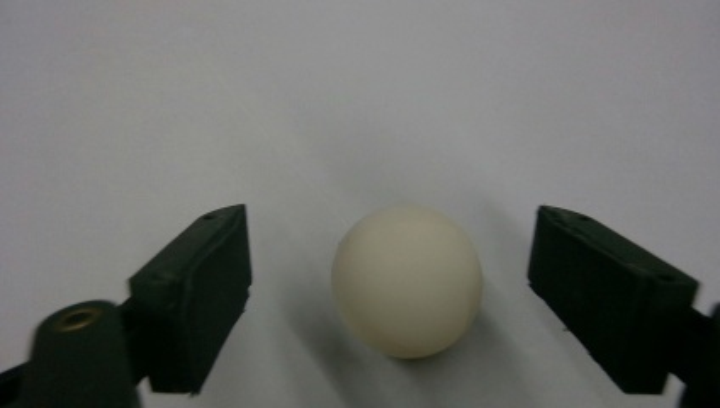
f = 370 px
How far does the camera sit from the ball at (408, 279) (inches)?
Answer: 3.3 in
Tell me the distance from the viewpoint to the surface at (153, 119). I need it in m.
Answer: 0.141 m
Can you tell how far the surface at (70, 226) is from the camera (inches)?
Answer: 4.7 in
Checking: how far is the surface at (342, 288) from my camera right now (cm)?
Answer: 9.1 cm
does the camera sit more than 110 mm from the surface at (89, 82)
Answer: yes
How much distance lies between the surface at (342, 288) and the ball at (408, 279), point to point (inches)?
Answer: 0.7 in
